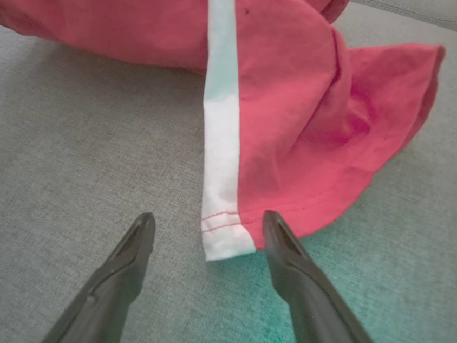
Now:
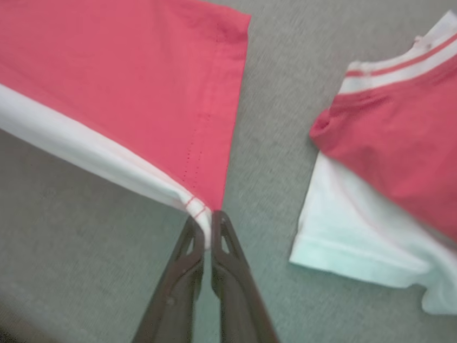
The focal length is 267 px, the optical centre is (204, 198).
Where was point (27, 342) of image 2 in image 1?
out of view
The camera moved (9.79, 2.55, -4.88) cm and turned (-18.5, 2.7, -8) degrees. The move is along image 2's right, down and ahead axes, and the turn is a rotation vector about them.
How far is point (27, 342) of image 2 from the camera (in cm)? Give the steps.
Same point in image 1: out of view, so can't triangulate
Depth ≈ 16.2 cm
